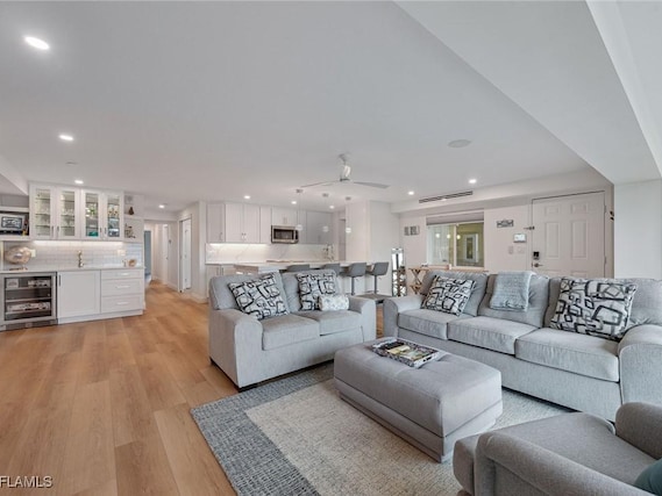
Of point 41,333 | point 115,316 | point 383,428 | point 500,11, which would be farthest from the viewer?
point 115,316

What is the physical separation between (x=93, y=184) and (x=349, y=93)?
16.9ft

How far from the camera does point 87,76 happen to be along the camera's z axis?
2.10 metres

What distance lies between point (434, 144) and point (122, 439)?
3714 millimetres

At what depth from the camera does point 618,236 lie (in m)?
3.85

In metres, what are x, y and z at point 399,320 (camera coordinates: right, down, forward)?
(0.76, 0.79, 3.29)

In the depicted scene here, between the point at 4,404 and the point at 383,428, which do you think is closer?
the point at 383,428

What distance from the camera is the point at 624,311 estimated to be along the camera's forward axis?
219 cm

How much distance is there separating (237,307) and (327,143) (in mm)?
1982

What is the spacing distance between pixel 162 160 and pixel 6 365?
2708 millimetres

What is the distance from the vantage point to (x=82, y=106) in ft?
8.23

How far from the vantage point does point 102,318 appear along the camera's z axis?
5448 millimetres

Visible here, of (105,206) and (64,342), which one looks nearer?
(64,342)

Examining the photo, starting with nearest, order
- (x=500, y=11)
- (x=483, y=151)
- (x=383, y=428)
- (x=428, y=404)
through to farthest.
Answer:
1. (x=500, y=11)
2. (x=428, y=404)
3. (x=383, y=428)
4. (x=483, y=151)

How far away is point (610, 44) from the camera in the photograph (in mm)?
1380

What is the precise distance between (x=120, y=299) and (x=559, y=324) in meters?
6.47

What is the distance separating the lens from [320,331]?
298 centimetres

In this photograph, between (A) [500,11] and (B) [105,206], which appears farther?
(B) [105,206]

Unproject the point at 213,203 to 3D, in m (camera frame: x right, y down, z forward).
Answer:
(-2.70, -1.02, 7.13)

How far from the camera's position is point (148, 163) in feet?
13.4

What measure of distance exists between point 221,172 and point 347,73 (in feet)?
10.1

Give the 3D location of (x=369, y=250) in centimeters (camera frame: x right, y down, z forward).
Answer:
(92, 5, 708)

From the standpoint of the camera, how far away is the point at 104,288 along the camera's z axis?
5.44 metres
